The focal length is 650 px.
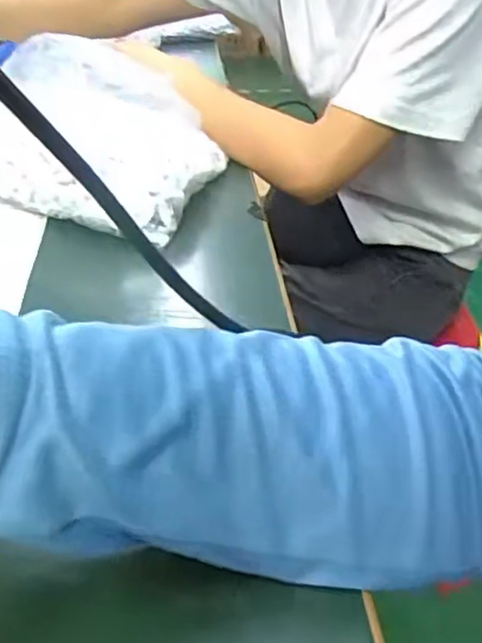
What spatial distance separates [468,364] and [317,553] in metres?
0.105

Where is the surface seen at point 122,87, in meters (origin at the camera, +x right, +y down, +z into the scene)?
(-0.114, -0.224, 0.611)

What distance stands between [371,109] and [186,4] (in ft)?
1.103

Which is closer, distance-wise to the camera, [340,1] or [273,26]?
[340,1]

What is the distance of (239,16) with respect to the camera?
85.1 cm

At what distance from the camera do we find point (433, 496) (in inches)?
10.57

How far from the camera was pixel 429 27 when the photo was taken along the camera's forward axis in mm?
599

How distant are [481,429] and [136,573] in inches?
6.03

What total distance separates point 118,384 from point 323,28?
66.6cm

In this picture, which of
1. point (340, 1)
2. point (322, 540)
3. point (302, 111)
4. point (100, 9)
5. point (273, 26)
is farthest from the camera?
point (302, 111)

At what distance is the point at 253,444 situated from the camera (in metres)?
0.237

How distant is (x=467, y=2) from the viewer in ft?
1.946

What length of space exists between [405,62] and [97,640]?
0.565m

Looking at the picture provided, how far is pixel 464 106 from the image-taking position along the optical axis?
0.669 meters

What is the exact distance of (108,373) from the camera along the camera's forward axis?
216 millimetres

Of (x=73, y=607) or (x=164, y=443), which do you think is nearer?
(x=164, y=443)

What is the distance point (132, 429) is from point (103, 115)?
434 mm

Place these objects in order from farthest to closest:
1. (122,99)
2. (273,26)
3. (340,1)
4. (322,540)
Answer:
(273,26) > (340,1) > (122,99) > (322,540)

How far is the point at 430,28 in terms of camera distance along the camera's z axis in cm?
60.0

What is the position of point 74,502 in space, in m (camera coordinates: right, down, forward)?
(-0.055, 0.059, 0.213)

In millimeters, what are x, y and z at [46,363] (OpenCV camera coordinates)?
(-60, 13, 198)

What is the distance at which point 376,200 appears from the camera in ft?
2.684
